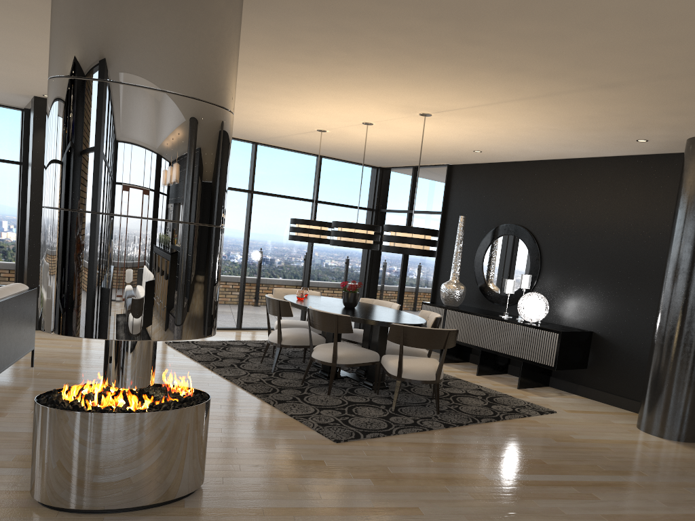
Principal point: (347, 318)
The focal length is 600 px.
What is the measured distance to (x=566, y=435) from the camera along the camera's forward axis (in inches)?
207

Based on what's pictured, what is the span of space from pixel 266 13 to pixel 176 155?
1.22 metres

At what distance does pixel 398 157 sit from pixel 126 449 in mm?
6589

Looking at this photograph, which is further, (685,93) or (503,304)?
(503,304)

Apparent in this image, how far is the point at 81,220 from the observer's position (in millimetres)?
2770

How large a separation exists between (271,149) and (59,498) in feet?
22.0

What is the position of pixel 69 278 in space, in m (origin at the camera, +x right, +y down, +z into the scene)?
(-1.30, -0.18, 2.81)

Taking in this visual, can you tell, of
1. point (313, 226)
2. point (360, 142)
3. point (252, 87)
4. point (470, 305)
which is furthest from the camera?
point (470, 305)

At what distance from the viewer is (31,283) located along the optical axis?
282 inches

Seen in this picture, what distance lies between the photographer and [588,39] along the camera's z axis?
3.34 metres

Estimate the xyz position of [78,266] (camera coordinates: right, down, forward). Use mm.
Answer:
(-1257, -238, 2798)

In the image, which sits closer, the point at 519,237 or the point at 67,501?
the point at 67,501

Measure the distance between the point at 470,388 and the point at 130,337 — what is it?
4504 mm

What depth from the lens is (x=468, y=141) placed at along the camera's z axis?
6.75 meters

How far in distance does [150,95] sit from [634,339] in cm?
558

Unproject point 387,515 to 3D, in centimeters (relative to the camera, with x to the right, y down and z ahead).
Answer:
(22, 110, 334)

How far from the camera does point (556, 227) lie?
724 centimetres

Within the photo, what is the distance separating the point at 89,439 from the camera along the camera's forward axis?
2912mm

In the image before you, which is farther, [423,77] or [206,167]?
[423,77]

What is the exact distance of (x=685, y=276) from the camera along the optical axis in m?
5.37

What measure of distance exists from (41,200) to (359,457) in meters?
5.26

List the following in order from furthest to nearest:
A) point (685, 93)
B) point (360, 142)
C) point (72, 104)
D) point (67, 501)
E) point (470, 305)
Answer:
1. point (470, 305)
2. point (360, 142)
3. point (685, 93)
4. point (67, 501)
5. point (72, 104)

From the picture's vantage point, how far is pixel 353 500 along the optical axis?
348 cm
